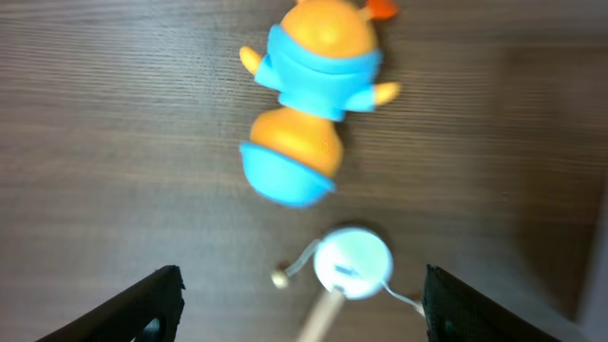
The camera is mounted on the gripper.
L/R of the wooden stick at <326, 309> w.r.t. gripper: right
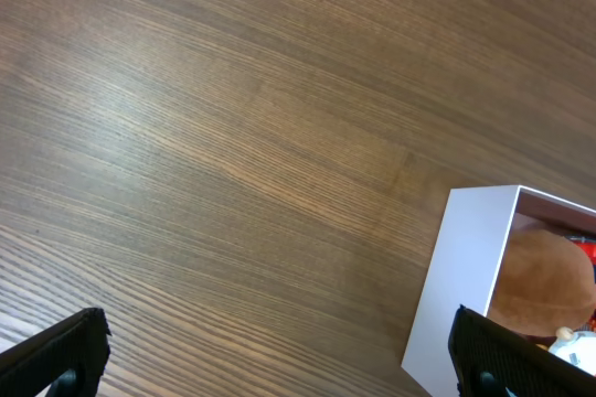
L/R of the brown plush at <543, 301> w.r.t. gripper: right
